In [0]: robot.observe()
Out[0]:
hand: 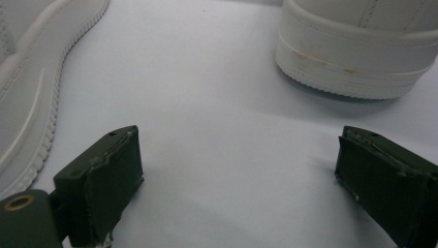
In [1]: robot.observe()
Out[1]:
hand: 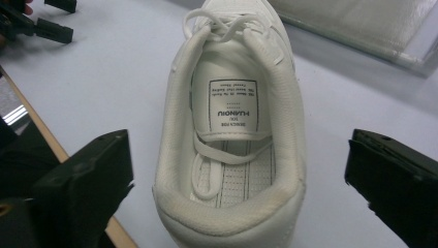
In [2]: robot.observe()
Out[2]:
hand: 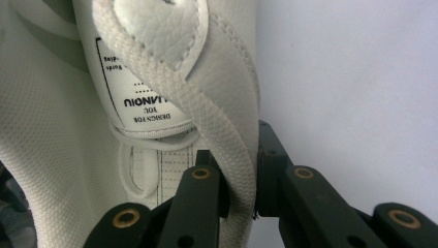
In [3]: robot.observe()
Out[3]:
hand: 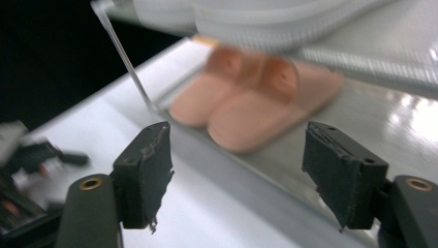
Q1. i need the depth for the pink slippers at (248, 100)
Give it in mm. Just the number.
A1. 347

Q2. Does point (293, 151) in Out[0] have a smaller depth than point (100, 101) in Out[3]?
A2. Yes.

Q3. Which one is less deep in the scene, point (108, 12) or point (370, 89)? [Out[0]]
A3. point (370, 89)

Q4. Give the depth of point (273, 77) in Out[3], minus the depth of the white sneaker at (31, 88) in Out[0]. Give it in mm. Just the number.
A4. 268

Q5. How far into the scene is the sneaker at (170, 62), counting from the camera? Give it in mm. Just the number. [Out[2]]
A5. 61

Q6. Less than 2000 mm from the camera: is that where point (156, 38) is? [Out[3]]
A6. Yes.

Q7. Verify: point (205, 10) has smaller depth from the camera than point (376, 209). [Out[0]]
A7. No.

